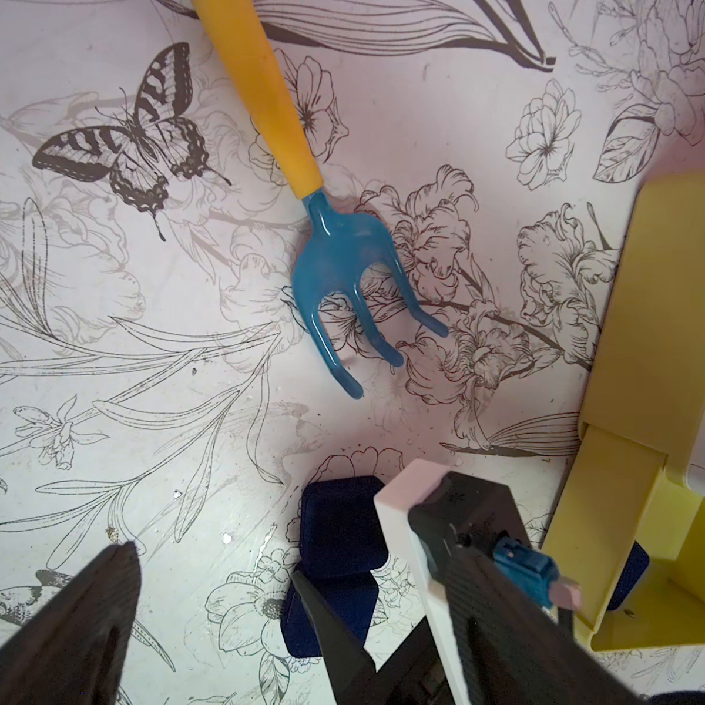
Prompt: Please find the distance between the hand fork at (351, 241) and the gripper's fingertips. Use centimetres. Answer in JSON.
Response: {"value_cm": 18}

